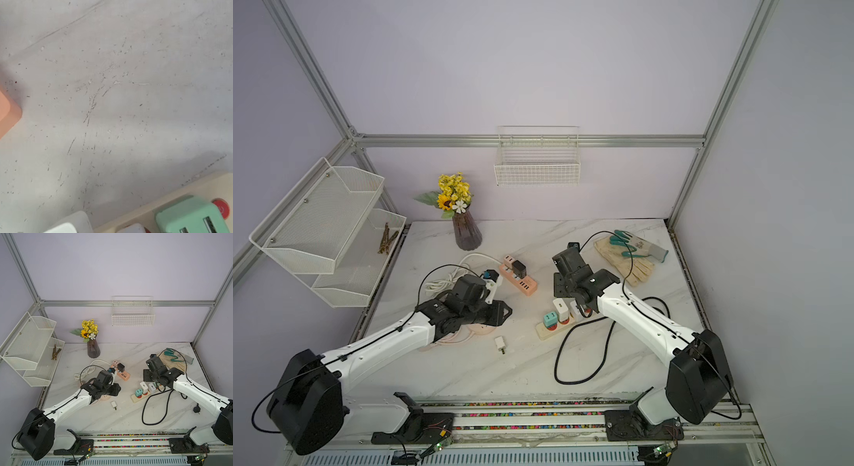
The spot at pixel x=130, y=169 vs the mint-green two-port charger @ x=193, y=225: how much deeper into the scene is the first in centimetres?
approx. 8.2cm

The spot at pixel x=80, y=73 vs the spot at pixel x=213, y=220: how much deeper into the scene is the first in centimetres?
approx. 10.1cm

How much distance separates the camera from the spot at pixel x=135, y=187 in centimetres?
approx. 25.7cm

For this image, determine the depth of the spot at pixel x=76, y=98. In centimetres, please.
approx. 27.4cm

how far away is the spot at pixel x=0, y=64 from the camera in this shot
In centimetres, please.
approx. 28.0cm

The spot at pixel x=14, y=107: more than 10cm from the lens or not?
yes

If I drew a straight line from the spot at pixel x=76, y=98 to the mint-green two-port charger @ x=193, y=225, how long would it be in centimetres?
approx. 16.7cm

